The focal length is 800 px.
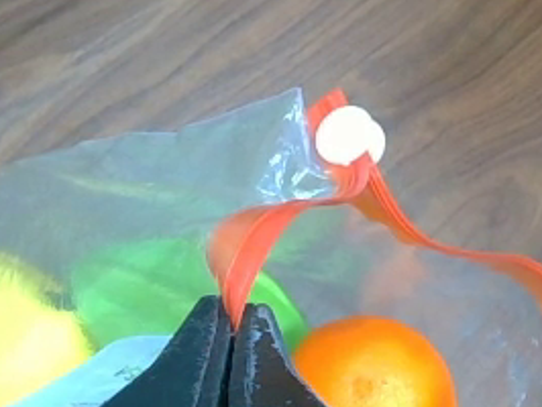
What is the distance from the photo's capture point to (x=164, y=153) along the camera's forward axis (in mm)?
402

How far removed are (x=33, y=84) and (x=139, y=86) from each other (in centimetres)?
5.4

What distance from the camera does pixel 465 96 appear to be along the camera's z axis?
0.452 metres

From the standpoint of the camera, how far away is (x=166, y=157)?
40.0cm

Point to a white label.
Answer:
[88,389]

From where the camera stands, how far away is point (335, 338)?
273 millimetres

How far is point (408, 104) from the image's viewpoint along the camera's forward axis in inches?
17.45

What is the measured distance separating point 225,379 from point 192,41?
337mm

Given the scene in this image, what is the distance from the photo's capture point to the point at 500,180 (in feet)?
1.444

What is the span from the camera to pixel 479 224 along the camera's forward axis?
429 mm

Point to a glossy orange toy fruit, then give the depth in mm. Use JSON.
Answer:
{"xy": [377, 395], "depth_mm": 261}

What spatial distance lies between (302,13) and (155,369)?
36.4 cm

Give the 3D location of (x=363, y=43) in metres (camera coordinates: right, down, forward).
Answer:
(0.053, -0.091, 0.449)

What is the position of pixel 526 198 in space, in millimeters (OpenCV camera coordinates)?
(142, -3, 440)

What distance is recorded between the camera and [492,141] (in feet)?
1.465

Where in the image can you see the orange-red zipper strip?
(371,182)

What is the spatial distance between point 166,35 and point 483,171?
190 mm
